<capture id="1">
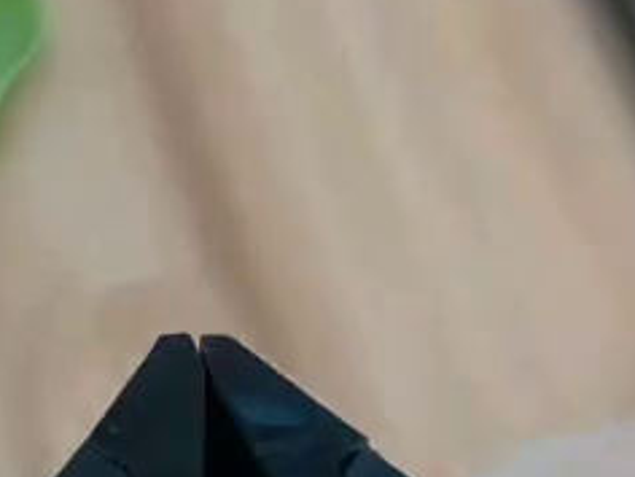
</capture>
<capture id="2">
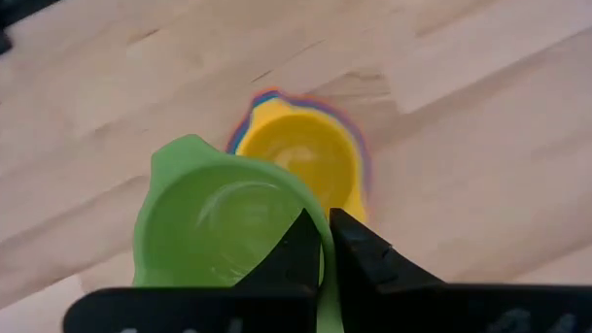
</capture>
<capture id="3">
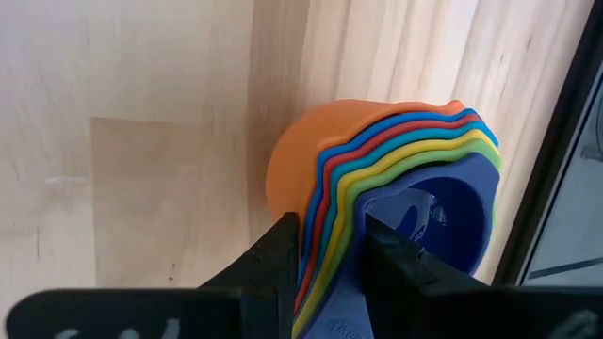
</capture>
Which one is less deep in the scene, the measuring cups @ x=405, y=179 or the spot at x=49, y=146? the measuring cups @ x=405, y=179
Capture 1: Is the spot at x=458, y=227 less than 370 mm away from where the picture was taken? no
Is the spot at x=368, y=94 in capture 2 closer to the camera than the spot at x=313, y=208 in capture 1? yes
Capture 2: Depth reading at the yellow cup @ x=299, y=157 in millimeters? 186 mm
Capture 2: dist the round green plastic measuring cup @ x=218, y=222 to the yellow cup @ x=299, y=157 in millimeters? 79 mm
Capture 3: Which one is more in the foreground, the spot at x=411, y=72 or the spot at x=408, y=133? the spot at x=408, y=133
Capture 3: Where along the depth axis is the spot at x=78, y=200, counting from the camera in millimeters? 136 mm
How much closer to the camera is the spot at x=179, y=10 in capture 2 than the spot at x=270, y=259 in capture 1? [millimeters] 247 mm
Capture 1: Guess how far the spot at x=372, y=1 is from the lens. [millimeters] 547 mm
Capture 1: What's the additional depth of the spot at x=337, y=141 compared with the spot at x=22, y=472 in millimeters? 87 mm
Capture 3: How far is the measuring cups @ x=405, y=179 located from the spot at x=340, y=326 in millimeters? 49 mm
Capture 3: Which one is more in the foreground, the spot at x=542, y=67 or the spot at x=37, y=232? the spot at x=37, y=232
